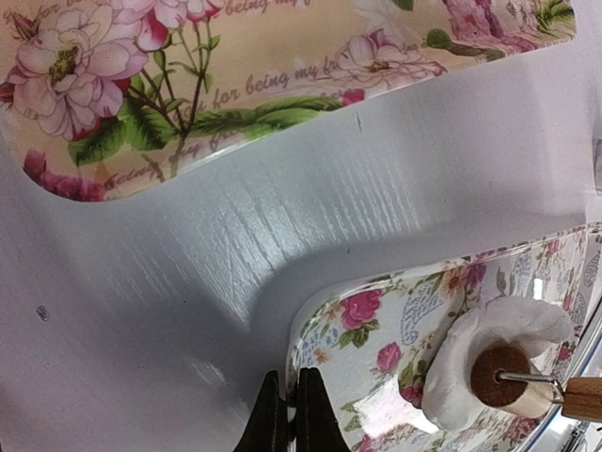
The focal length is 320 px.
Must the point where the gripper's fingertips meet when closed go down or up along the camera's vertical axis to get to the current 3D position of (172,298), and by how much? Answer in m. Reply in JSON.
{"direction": "up", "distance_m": 0.030}

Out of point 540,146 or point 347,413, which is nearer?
point 347,413

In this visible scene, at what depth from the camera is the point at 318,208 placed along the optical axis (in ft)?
0.310

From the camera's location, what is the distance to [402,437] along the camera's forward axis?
0.128 meters

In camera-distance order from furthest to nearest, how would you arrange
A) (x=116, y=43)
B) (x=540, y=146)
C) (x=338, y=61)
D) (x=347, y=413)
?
(x=540, y=146), (x=347, y=413), (x=338, y=61), (x=116, y=43)

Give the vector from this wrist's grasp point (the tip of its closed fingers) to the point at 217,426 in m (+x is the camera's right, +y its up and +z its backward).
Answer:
(-0.026, -0.020, 0.000)

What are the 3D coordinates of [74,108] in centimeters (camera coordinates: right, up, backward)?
(-5.3, 2.7, -6.3)

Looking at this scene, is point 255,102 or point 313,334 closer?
point 255,102

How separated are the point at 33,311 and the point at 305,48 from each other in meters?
0.107

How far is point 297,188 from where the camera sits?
9.1 cm

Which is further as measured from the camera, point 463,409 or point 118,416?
point 463,409

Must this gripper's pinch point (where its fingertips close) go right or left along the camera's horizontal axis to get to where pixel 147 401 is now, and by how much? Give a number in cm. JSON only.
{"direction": "left", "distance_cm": 4.6}

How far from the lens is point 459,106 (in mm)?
111

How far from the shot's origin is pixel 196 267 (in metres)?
0.084

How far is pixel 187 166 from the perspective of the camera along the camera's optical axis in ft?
0.204

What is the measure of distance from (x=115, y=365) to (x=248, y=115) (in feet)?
0.261

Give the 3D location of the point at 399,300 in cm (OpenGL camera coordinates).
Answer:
(3.8, -2.9, -10.9)

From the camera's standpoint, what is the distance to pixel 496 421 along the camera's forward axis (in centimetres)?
16.5

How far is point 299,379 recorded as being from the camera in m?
0.084

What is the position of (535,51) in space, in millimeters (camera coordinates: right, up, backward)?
(143, 99, -133)

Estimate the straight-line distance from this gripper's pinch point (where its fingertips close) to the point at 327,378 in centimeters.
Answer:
1.6

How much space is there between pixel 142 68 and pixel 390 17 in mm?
80

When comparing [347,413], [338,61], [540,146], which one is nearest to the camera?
[338,61]

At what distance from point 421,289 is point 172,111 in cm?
10.3

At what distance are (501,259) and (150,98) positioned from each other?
6.26 inches

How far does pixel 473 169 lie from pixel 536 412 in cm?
13.1

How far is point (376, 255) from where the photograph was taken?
10.6cm
